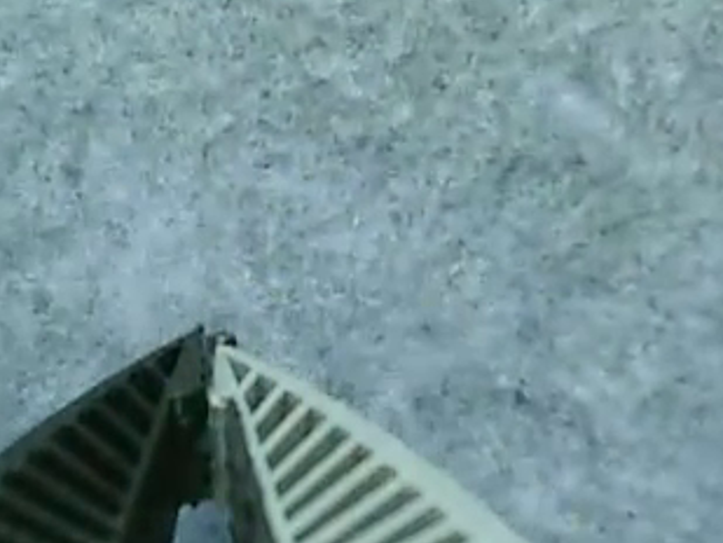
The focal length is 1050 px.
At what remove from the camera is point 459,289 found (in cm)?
13.6

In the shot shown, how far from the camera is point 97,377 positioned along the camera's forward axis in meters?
0.133

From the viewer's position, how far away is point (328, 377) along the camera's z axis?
0.135 m

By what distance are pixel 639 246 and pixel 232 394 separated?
5.5 cm

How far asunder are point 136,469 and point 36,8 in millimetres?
64

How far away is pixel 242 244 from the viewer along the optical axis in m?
0.134

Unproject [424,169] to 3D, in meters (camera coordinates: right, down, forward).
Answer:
(0.008, -0.013, 0.136)

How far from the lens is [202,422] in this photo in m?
0.120

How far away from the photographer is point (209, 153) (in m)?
0.134

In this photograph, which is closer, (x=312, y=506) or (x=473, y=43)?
(x=312, y=506)

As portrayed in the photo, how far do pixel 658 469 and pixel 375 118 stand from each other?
56 mm

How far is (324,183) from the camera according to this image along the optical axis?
135 mm

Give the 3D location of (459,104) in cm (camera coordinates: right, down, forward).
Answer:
(1.3, -2.2, 13.6)

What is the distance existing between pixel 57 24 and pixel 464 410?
2.84 inches

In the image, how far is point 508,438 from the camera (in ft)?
0.446

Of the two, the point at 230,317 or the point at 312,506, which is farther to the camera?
the point at 230,317

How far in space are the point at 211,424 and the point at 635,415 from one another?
0.176ft

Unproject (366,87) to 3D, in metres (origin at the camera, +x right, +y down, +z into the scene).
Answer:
(0.001, -0.024, 0.136)

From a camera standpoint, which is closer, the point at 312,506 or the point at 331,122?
the point at 312,506

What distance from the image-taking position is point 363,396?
0.135 meters
